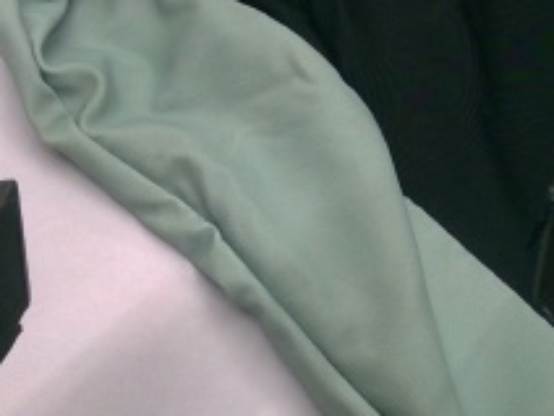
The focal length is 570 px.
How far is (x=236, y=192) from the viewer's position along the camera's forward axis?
0.151 meters

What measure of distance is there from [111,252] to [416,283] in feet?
0.251

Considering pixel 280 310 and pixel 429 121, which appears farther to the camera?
pixel 429 121

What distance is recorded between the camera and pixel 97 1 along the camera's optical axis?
18.1 cm

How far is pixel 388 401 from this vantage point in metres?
0.132

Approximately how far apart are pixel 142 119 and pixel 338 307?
0.077 meters

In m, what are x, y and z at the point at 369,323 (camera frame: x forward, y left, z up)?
(0.138, -0.021, -0.027)

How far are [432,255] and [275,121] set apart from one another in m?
0.057

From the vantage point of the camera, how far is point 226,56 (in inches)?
6.60

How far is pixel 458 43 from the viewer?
0.667ft

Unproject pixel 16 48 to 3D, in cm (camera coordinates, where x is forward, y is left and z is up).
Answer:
(15.3, 7.5, 4.6)

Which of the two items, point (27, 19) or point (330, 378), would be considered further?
point (27, 19)

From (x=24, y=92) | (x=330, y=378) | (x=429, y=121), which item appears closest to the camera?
(x=330, y=378)

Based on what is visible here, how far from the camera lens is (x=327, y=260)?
14.7 cm

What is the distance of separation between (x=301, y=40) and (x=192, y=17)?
35 mm

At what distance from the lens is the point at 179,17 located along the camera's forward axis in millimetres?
173

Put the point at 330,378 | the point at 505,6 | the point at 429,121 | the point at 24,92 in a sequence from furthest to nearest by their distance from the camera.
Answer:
the point at 505,6
the point at 429,121
the point at 24,92
the point at 330,378

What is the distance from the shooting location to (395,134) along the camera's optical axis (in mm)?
178

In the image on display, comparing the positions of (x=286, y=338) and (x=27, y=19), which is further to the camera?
(x=27, y=19)

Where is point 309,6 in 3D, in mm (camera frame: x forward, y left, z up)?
(196, -11, 71)

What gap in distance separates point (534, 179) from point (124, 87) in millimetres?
128

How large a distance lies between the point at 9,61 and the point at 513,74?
0.552 feet

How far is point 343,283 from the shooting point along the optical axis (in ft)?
0.471
